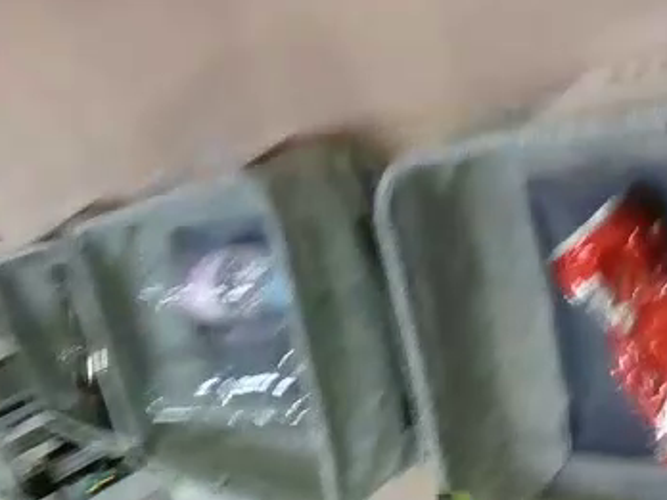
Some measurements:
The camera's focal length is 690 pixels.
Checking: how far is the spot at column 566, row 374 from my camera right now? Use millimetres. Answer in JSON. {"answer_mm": 370}
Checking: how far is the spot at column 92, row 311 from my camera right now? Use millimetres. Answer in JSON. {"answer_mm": 593}
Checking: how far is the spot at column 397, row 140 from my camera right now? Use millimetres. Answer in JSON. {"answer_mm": 415}
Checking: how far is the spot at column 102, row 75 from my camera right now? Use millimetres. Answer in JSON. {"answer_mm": 616}
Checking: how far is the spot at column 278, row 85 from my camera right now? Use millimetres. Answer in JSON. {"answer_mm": 468}
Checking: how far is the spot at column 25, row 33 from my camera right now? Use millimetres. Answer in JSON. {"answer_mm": 695}
